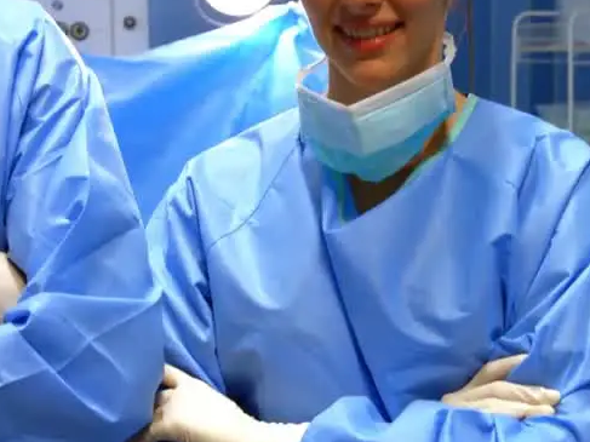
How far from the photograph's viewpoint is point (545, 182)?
1.29m

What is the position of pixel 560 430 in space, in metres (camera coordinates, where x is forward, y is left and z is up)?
(1.13, -0.25, -0.20)

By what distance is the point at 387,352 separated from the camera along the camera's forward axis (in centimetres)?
128

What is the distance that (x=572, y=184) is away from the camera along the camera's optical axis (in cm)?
128

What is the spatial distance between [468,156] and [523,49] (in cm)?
284

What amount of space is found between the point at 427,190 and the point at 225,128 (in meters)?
0.80

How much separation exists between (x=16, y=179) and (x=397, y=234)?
0.41 metres

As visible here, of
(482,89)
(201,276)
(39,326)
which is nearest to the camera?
(39,326)

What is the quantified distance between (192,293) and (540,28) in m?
3.22

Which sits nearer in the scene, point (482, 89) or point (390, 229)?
point (390, 229)

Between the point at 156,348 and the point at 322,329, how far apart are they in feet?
0.61

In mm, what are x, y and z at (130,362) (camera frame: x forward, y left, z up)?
(1176, 162, -140)

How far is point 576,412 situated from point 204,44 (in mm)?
1112

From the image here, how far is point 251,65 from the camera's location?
208 centimetres

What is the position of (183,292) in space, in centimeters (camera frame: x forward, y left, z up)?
(133, 12, -8)

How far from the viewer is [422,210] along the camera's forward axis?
1.32m

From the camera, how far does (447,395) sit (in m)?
1.26

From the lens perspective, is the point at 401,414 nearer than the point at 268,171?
Yes

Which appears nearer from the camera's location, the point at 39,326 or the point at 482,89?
the point at 39,326

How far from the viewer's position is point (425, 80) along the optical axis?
132 centimetres

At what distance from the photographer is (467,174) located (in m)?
1.33

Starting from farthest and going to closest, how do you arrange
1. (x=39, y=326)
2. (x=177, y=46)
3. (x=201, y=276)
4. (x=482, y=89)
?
(x=482, y=89) → (x=177, y=46) → (x=201, y=276) → (x=39, y=326)

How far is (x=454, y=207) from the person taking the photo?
4.30 feet
